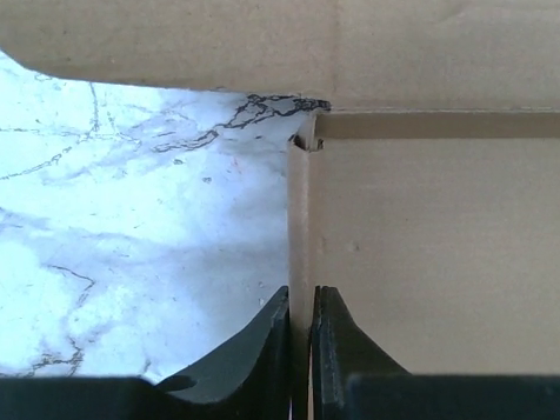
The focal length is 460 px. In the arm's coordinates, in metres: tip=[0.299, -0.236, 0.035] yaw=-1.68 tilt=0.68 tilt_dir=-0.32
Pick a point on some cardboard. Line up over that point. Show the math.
Cardboard: pixel (521, 241)
Where the gripper would land: (301, 281)
Error right in the picture ≈ 0.081 m
Error up in the picture ≈ 0.013 m
Picture right, in the arm's axes = (cos(yaw), sin(yaw)) = (cos(-1.68), sin(-1.68)) = (-0.109, -0.994)
Picture up, in the arm's axes = (-sin(yaw), cos(yaw)) = (0.994, -0.109)
Move = error right × picture right + error up × picture up = 0.081 × (-0.109, -0.994) + 0.013 × (0.994, -0.109) = (0.004, -0.082) m
New position = tip + move = (0.299, -0.236) + (0.004, -0.082) = (0.303, -0.318) m
Length of the move = √(0.004² + (-0.082)²) = 0.082 m
Lined up before moving (within 0.02 m)? 0.082 ≥ 0.02, so no
